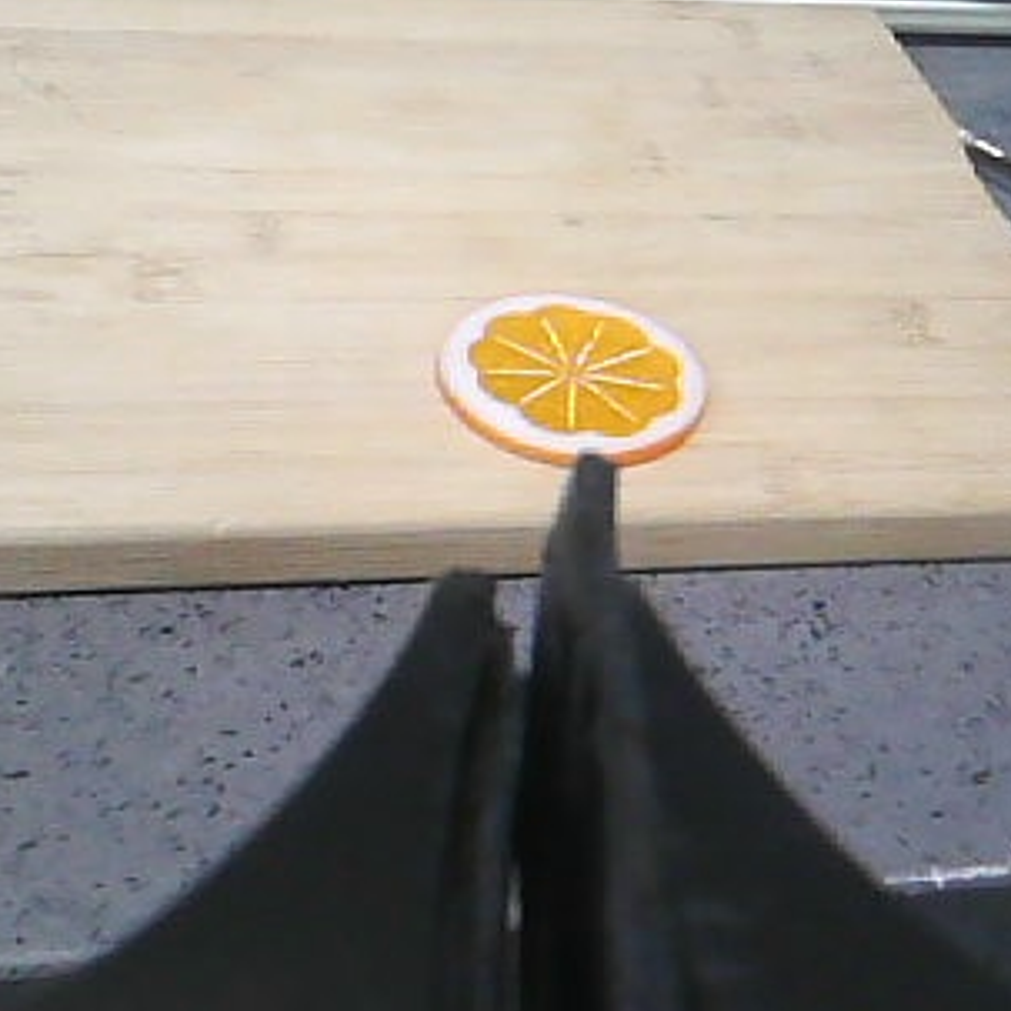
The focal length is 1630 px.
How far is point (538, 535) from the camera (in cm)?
32.2
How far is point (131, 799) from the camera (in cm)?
27.7
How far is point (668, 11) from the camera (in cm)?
51.6
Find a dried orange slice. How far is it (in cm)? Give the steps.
Position in the image: (555, 378)
Endpoints: (438, 378), (702, 378)
Span in pixels = 702 - 438 = 264 px
Actual span: about 5.7 cm
Distance = focal length * actual span / span in pixels = 1630 * 5.7 / 264 = 35.2 cm
